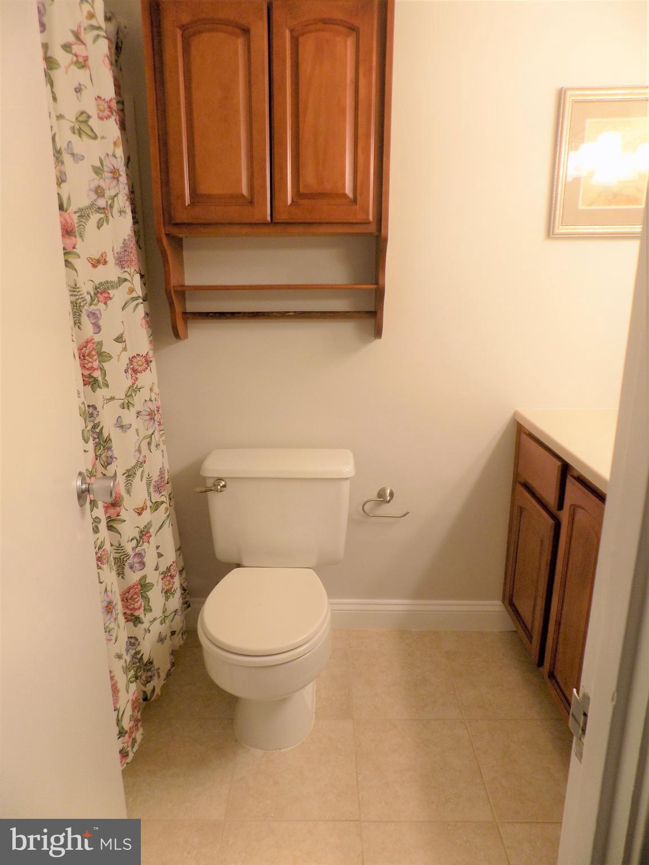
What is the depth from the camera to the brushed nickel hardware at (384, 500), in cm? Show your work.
Opposite edges: (361, 511), (409, 511)
Physical size across the line of sight: about 16.5 cm
Apparent size = 409 - 361 = 48 px
Focal length: about 570 px
Distance from the camera = focal length * physical size / apparent size = 570 * 16.5 / 48 = 195.9 cm
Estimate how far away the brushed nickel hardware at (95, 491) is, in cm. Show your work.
Opposite edges: (75, 488), (116, 488)
Physical size across the line of sight: about 7.5 cm
Apparent size = 116 - 75 = 41 px
Distance from the camera = focal length * physical size / apparent size = 570 * 7.5 / 41 = 104.3 cm
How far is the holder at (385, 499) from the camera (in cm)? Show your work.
Opposite edges: (361, 511), (409, 512)
Physical size across the line of sight: about 16.5 cm
Apparent size = sqrt((409 - 361)^2 + (512 - 511)^2) = 48 px
Distance from the camera = focal length * physical size / apparent size = 570 * 16.5 / 48 = 195.9 cm
